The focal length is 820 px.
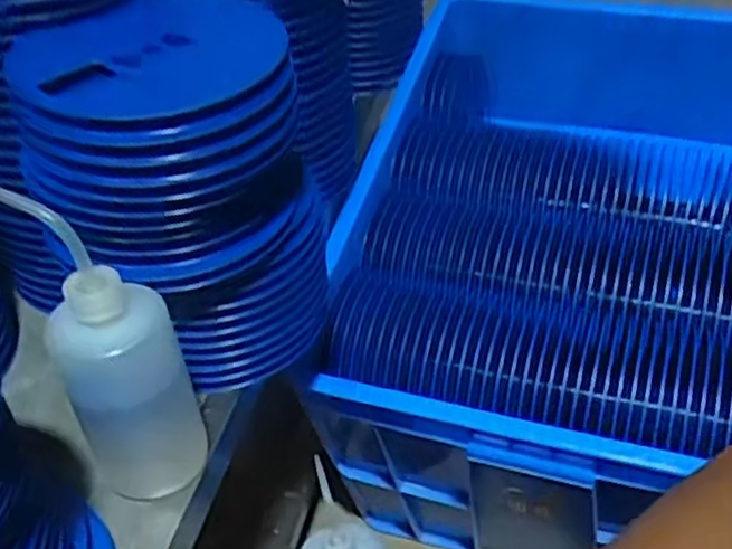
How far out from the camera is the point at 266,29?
58.7cm

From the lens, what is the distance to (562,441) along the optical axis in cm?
66.1

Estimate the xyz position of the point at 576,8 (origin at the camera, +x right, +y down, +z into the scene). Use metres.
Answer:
(0.236, -0.299, 0.912)

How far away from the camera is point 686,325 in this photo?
0.76 m

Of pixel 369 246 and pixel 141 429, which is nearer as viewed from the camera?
pixel 141 429

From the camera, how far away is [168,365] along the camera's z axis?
0.51 m

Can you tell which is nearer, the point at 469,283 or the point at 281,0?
the point at 281,0

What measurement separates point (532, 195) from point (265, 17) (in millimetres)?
363

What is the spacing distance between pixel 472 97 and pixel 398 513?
1.667 ft

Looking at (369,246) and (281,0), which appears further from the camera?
(369,246)

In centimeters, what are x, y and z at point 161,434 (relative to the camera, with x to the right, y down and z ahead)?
(-12.9, 10.1, 53.2)

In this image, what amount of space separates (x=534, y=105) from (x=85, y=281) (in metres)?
0.77

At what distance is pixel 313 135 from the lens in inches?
28.56

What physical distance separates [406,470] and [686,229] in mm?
385

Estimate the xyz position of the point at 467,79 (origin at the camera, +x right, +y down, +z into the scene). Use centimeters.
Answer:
(11.9, -22.6, 95.2)

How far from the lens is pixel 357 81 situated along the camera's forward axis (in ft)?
3.00

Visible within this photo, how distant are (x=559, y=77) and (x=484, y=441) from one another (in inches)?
22.07

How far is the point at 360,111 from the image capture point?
960 millimetres

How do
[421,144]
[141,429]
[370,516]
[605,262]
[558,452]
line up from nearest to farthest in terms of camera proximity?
[141,429] < [558,452] < [605,262] < [421,144] < [370,516]

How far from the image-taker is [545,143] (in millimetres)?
836

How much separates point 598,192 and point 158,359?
19.73 inches

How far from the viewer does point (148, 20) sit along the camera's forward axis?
0.61 m

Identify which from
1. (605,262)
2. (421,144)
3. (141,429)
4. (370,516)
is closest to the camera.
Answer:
(141,429)
